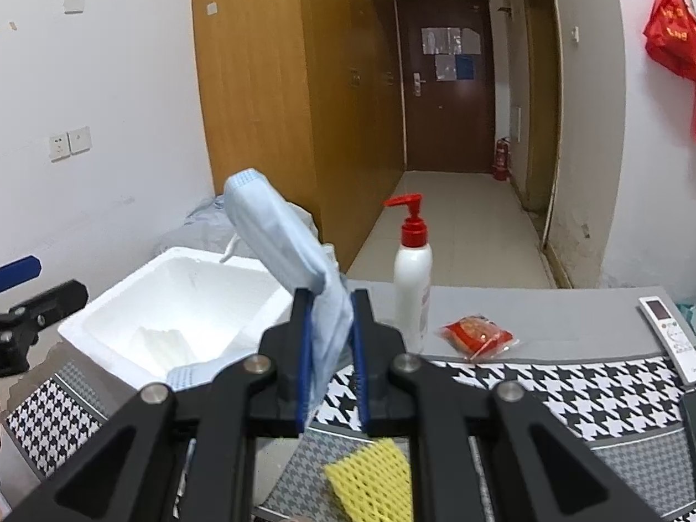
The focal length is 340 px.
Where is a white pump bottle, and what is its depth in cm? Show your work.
Position in the image: (413, 277)
Edges: (393, 274), (431, 271)
Apparent size = √((431 - 393)² + (274 - 271)²) = 38 px
Physical size ≈ 4.0 cm
Distance = focal length · physical size / apparent size = 340 · 4.0 / 38 = 35.8 cm
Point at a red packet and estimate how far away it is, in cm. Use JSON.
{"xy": [477, 332], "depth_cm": 37.2}
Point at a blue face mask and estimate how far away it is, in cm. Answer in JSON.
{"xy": [286, 244], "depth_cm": 12.0}
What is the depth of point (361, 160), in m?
2.150
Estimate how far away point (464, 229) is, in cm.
235.7
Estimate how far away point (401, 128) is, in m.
3.655
